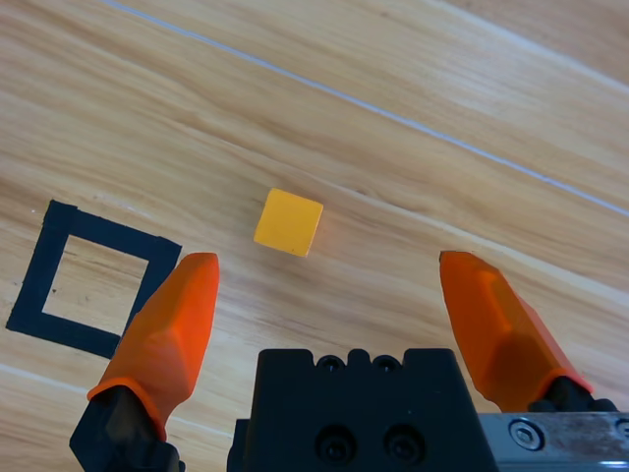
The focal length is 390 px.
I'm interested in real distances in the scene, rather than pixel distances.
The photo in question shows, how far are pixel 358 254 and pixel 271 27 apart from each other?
191 millimetres

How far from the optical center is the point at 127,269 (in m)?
0.295

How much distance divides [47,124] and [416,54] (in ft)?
0.954

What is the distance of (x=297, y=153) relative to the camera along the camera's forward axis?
0.997 feet

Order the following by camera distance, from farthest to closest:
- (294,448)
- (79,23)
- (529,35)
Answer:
(529,35)
(79,23)
(294,448)

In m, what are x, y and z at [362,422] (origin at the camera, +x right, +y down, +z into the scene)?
(0.008, 0.031, 0.067)

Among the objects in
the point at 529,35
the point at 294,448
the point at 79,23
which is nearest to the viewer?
the point at 294,448

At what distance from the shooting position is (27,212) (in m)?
0.286

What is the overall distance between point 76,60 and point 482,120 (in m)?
0.321

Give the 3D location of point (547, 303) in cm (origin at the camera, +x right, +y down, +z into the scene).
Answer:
(20.1, 5.1, 32.9)

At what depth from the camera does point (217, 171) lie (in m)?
0.299

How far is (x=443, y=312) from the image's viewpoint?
1.051 feet

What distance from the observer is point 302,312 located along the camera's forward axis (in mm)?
309

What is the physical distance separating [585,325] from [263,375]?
1.177ft

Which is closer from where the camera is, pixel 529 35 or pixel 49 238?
pixel 49 238

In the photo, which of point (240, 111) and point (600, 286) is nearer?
point (240, 111)

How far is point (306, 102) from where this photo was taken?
30.3 cm

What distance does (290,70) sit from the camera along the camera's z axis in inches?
11.85

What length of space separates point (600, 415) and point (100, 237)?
1.021 feet

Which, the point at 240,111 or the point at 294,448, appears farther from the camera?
the point at 240,111

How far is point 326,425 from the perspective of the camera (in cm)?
6.7

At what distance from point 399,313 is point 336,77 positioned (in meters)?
0.197

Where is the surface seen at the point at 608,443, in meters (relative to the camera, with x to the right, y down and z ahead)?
(0.056, 0.038, 0.072)
